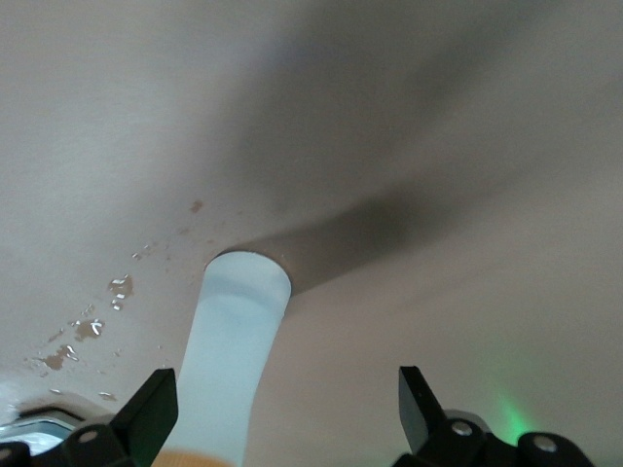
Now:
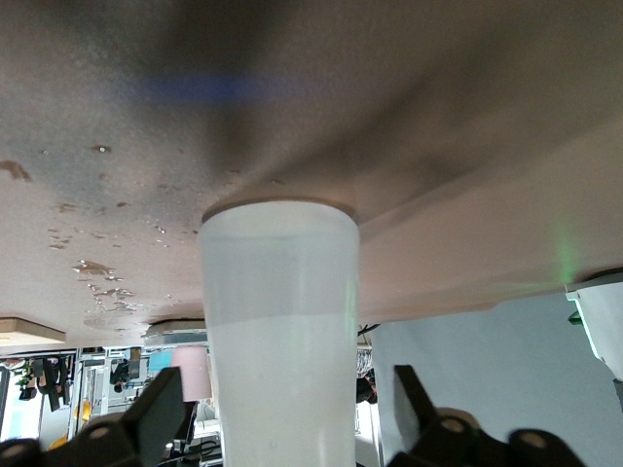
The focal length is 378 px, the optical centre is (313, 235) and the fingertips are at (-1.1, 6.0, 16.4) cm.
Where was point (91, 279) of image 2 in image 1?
[102, 299]
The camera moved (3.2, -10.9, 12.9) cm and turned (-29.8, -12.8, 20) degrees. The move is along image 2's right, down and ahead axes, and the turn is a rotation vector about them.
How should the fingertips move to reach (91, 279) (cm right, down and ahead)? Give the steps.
In image 1: (102, 299)
Lens distortion: small
Without the rotation = (102, 299) rotated by (29.8, 12.8, -20) degrees = (199, 154)
Disparity in y = 154 - 279 = -125 px
Pixels from centre = 154 - 235 = -81 px
Depth = (focal length · move down - pixels from centre · move ahead) / disparity = (378 · (-10.9) - (-81) · 12.9) / (-125) = (-4120.2 - (-1044.9)) / (-125) = -3075.3 / (-125) = 24.6 cm
Right of the camera ≈ -14.7 cm
Down from the camera ≈ 2.9 cm
From the fingertips = (right, down, depth) - fingertips = (-14.7, 2.9, 24.6) - (-1.1, 6.0, 16.4) = (-13.6, -3.1, 8.2) cm
Between the fingers? no
